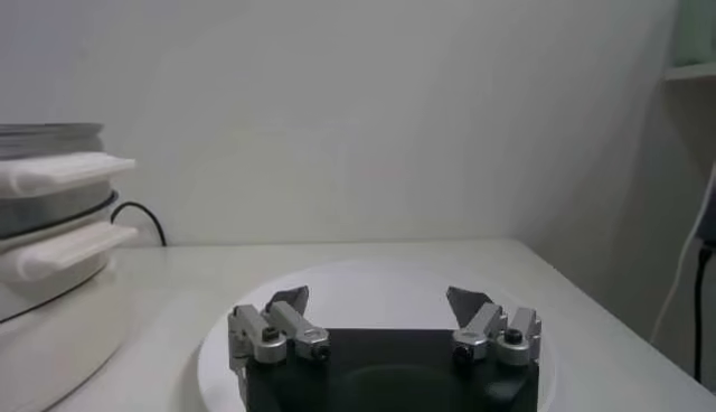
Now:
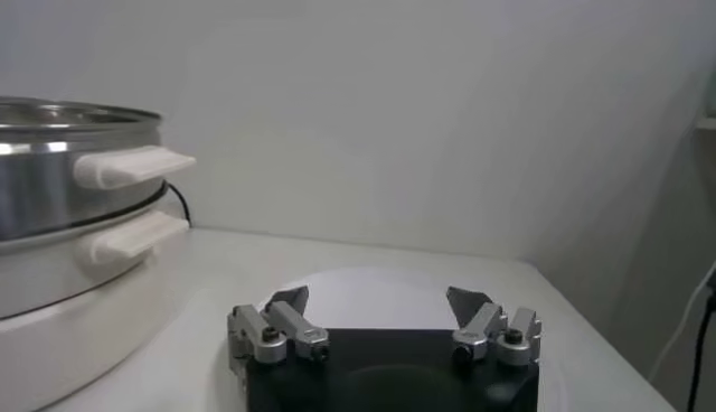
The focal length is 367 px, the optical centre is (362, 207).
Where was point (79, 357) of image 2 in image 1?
[21, 387]
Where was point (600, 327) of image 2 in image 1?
[598, 296]
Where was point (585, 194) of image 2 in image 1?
[563, 160]
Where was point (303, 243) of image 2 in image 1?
[282, 247]
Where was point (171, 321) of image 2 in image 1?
[138, 340]
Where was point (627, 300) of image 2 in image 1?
[621, 264]
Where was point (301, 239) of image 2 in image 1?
[280, 243]
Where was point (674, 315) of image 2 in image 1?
[670, 273]
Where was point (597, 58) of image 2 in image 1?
[554, 21]
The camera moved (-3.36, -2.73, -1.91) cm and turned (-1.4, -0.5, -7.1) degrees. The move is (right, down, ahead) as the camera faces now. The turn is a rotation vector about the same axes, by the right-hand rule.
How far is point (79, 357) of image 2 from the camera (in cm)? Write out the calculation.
Match in image 1: (21, 387)
Lens distortion: small
With the camera's turn undone = (21, 387) rotated by (1.4, 0.5, 7.1) degrees = (12, 332)
Shift in x = 12 - 79 = -67 px
Pixels from centre = 12 - 362 = -350 px
Depth = (focal length · move right - pixels from centre · move ahead) / shift = (367 · (-3.36) - (-350) · (-1.91)) / (-67) = (-1233.12 - 668.5) / (-67) = -1901.62 / (-67) = 28.4 cm
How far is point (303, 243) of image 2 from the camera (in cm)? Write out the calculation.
Match in image 1: (282, 247)
Lens distortion: small
With the camera's turn undone = (282, 247) rotated by (1.4, 0.5, 7.1) degrees = (282, 228)
Shift in x = 282 - 303 = -21 px
Pixels from centre = 282 - 362 = -80 px
Depth = (focal length · move right - pixels from centre · move ahead) / shift = (367 · (-3.36) - (-80) · (-1.91)) / (-21) = (-1233.12 - 152.8) / (-21) = -1385.92 / (-21) = 66.0 cm
